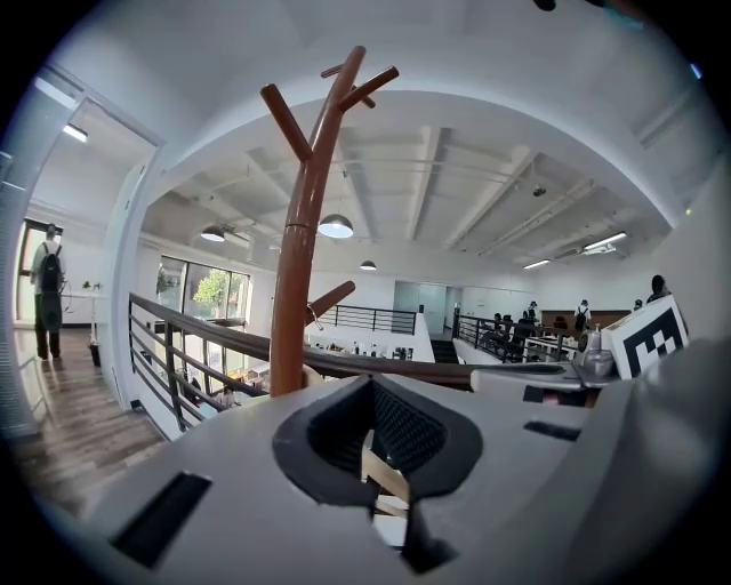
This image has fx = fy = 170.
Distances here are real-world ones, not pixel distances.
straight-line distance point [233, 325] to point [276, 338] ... 684.9cm.
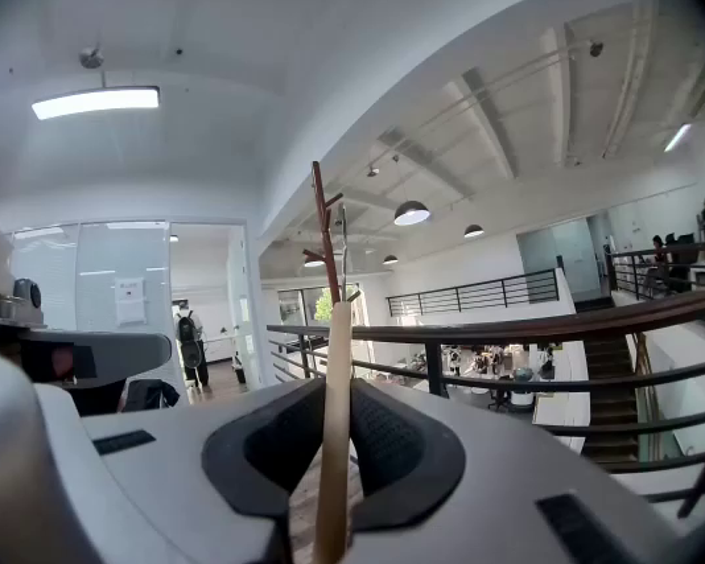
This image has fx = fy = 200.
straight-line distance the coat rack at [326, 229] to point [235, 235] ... 253.3cm.
